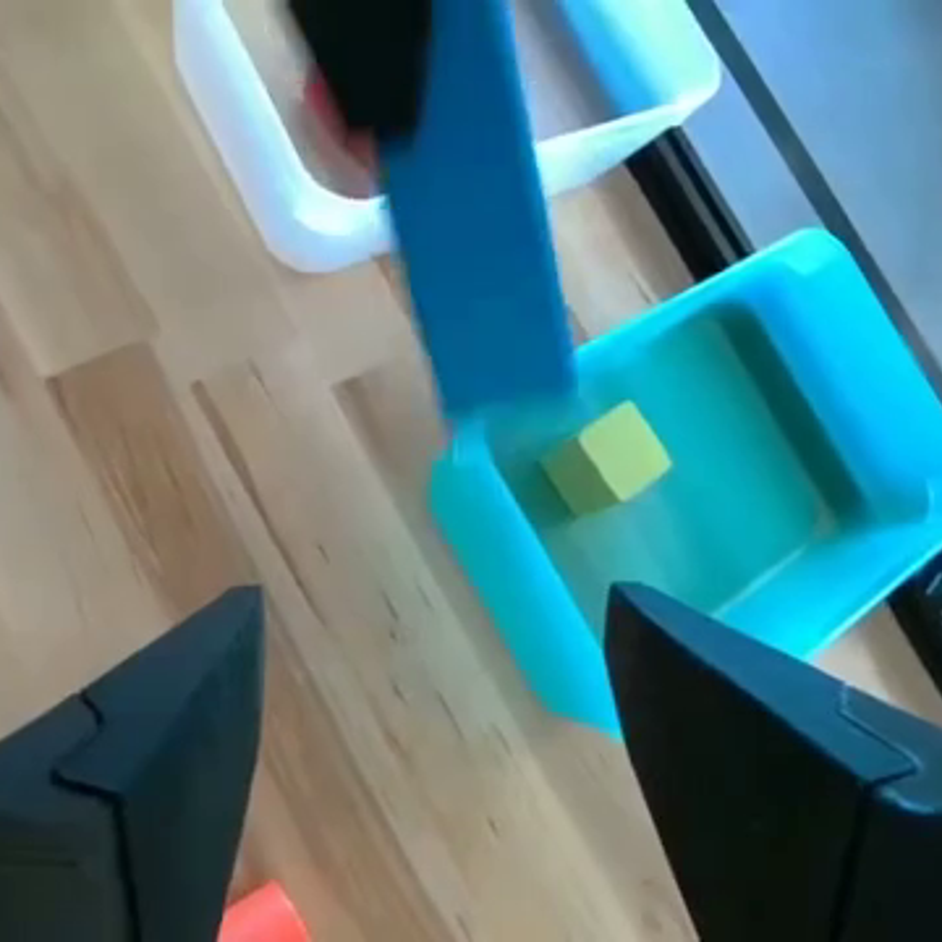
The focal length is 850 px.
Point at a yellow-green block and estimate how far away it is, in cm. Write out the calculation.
Location: (605, 461)
Edge pixels: (560, 494), (654, 432)
Size in pixels = sqrt((654 - 560)^2 + (494 - 432)^2) = 113 px
True size: about 4.2 cm
Distance = focal length * true size / size in pixels = 850 * 4.2 / 113 = 31.6 cm
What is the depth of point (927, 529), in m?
0.330
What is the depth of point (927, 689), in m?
0.378
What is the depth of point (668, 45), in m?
0.340
